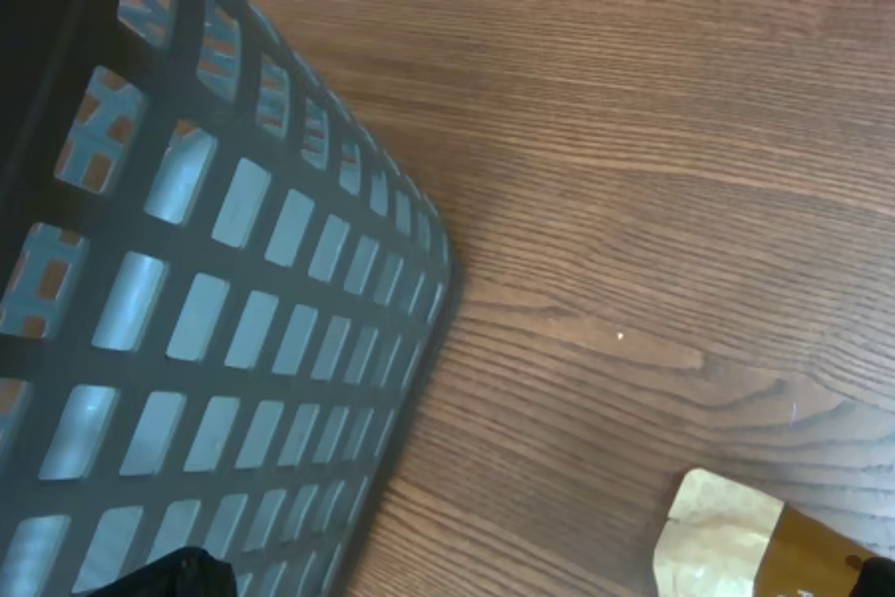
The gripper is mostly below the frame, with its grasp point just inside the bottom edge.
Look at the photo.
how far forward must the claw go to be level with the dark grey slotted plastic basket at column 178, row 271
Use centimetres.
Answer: 9.6 centimetres
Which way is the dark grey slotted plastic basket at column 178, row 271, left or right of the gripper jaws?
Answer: left
